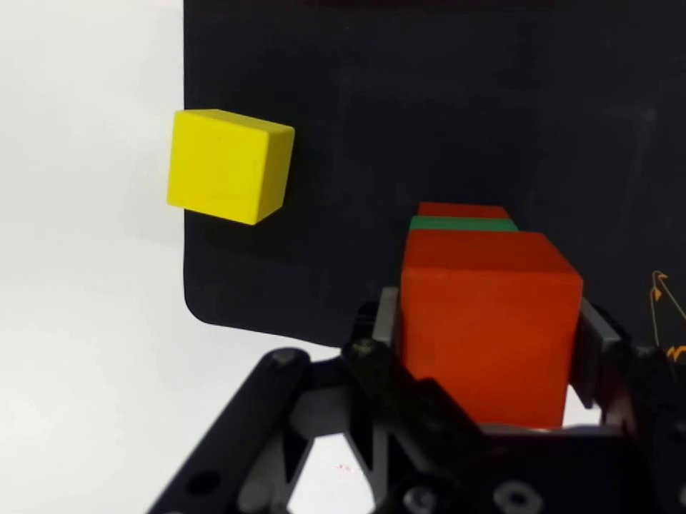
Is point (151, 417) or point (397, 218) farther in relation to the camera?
point (151, 417)

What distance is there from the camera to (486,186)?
11.75 inches

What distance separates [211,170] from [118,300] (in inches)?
5.83

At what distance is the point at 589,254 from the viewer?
0.985ft

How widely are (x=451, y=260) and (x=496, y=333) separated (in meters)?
0.026

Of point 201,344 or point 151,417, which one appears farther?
point 151,417

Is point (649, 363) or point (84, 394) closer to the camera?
point (649, 363)

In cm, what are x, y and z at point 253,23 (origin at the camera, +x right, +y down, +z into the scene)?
(-4.9, -13.0, 29.6)

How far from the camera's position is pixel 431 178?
0.992 feet

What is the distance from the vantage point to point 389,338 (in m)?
0.134

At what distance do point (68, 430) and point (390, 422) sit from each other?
38.7cm

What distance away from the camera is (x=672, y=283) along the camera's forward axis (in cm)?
29.7

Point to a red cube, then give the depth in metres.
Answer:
[489,343], 0.151 metres

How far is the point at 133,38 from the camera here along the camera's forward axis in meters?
0.313

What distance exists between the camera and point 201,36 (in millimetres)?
304

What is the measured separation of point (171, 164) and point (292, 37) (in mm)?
98

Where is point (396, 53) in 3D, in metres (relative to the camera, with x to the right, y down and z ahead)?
(0.030, -0.112, 0.287)

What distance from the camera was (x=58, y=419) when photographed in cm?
40.7
